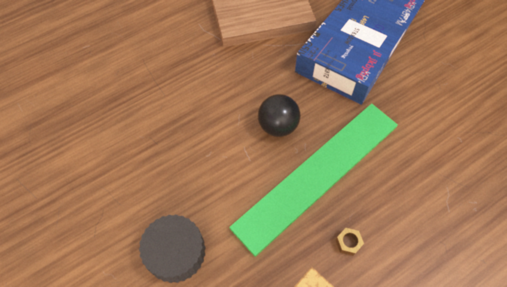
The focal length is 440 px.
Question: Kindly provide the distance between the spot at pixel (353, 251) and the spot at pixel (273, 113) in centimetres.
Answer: 13

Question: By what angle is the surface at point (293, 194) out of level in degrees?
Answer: 0

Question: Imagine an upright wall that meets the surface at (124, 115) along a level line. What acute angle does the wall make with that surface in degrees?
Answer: 90

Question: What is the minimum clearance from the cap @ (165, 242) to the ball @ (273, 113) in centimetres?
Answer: 11

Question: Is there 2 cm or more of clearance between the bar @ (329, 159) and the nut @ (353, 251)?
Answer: Yep

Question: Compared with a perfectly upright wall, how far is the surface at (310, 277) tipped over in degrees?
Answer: 90

